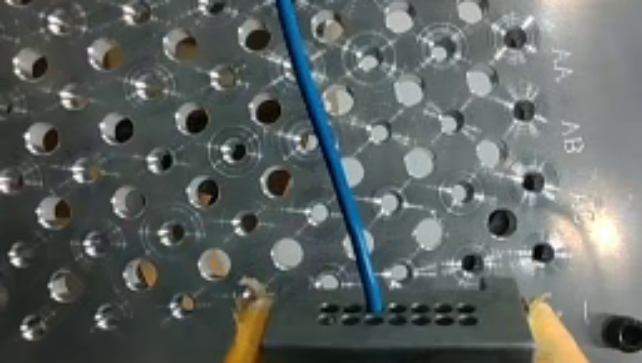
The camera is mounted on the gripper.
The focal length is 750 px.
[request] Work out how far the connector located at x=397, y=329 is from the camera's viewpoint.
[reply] 4.6 inches
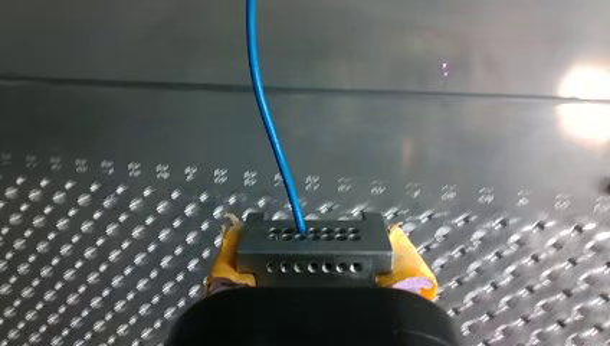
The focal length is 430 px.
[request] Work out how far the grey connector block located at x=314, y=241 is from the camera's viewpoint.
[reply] 4.7 inches
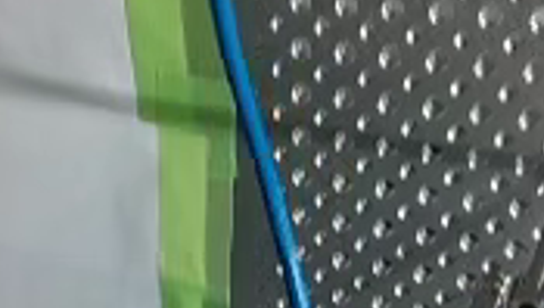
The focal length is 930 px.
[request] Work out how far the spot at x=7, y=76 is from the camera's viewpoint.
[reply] 18.9 inches
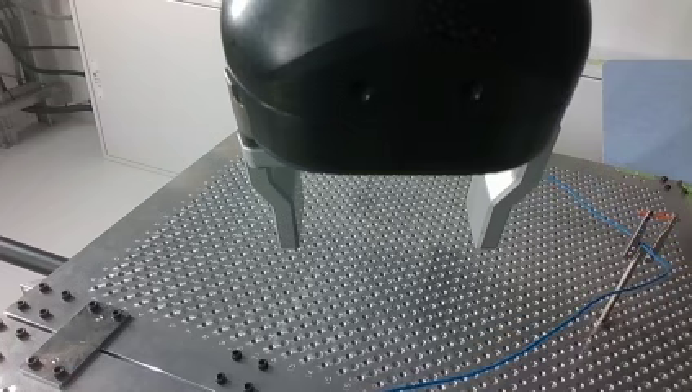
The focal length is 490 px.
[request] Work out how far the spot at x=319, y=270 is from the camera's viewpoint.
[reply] 24.9 inches
